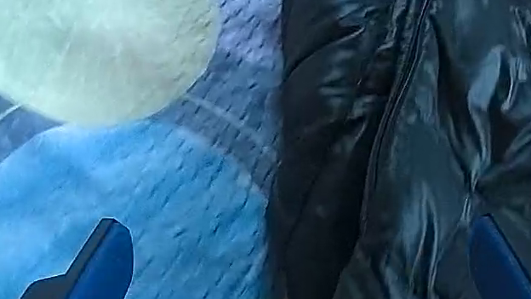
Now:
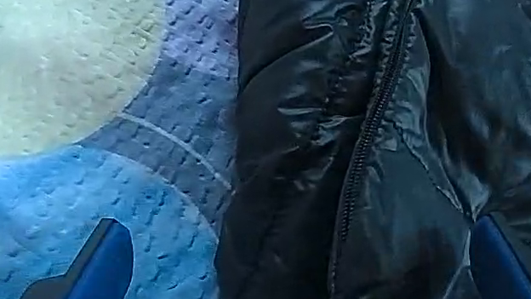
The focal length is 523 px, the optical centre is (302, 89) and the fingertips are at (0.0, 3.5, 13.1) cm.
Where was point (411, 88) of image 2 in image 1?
[426, 76]
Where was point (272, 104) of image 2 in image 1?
[314, 86]
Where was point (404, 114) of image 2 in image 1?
[421, 96]
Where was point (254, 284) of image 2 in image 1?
[298, 233]
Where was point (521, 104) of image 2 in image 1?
[510, 93]
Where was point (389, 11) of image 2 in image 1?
[407, 15]
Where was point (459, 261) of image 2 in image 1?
[461, 215]
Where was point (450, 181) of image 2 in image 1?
[454, 154]
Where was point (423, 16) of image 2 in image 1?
[434, 20]
